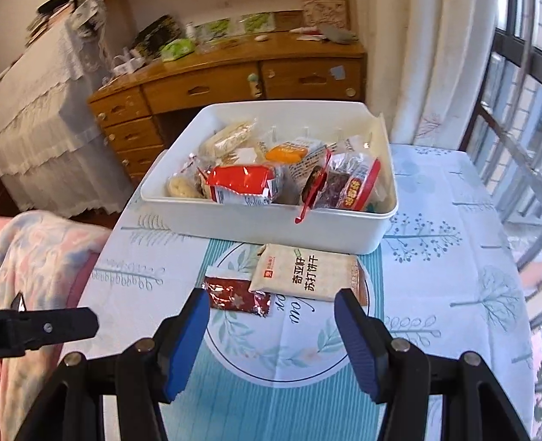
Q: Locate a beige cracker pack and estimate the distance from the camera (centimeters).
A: 305,277, 28.5 centimeters
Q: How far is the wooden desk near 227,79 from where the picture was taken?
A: That's 81.5 centimeters.
